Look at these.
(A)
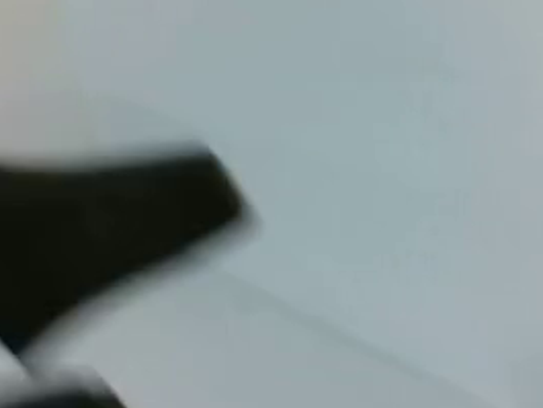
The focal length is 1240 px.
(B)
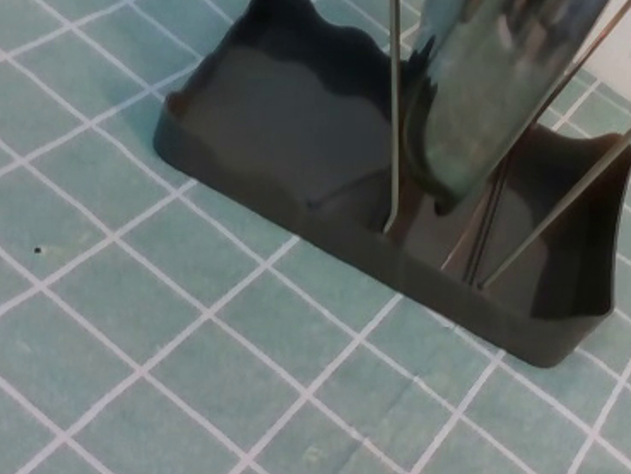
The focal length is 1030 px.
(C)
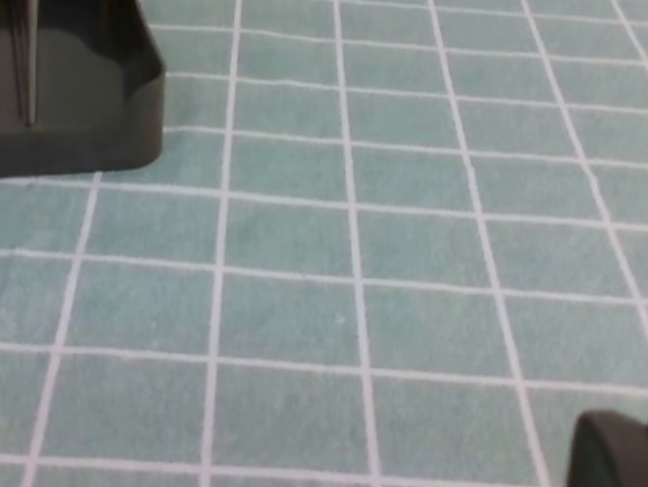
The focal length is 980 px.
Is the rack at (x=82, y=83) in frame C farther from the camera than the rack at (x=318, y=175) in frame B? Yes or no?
No
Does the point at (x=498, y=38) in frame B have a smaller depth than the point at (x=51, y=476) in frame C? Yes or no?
No
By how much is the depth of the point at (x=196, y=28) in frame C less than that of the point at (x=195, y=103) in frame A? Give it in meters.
0.634 metres
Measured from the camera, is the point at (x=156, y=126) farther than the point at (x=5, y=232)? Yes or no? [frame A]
Yes
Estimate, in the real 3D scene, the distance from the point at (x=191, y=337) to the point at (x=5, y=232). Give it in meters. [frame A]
0.861 metres
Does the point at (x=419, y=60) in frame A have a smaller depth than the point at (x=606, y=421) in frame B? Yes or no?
No
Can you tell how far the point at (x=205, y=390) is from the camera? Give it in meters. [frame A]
1.011 metres
